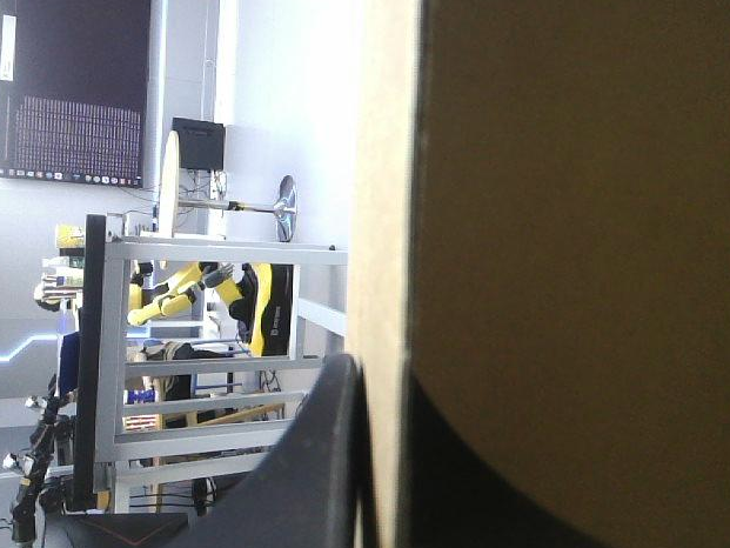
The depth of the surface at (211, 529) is 6 centimetres.
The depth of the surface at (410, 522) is 6 centimetres.
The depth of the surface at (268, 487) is 7 centimetres.
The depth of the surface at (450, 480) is 7 centimetres.
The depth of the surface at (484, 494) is 7 centimetres.
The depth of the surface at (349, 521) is 7 centimetres.
